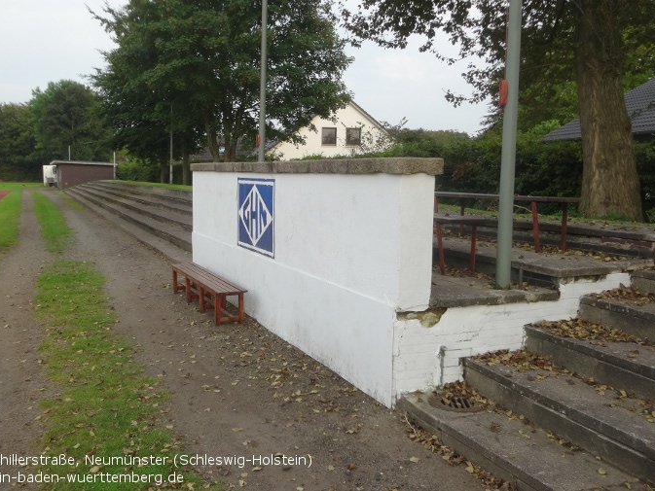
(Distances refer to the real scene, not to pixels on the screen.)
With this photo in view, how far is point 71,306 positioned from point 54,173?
56.1 meters

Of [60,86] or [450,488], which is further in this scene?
[60,86]

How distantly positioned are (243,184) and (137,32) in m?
18.1

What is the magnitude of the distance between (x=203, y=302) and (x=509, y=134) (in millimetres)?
4515

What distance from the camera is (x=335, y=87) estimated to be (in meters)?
24.2

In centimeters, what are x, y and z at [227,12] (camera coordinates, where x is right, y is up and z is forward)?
(-379, 880, 2213)

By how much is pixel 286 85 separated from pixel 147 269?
14.4 m

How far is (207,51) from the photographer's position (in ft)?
72.7

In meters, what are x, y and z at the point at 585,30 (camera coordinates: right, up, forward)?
(3.96, 3.31, 9.37)

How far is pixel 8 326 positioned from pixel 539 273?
5984 millimetres

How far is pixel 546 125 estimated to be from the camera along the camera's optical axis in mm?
28686

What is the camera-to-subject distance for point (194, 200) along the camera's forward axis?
9.76 metres

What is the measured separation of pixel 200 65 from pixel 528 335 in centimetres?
1945

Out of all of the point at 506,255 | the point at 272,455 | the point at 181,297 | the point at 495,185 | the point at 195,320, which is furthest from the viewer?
the point at 495,185

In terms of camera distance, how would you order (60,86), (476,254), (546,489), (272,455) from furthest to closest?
1. (60,86)
2. (476,254)
3. (272,455)
4. (546,489)

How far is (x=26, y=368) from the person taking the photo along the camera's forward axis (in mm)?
5527

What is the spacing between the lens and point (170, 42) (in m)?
21.2

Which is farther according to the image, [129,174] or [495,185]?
[129,174]

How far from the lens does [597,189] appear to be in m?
9.39

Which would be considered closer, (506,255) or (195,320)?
(506,255)

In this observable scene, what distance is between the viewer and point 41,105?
71154mm

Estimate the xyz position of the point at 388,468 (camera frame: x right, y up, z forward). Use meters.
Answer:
(0.38, -1.40, 3.75)

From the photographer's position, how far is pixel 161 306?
26.6 ft
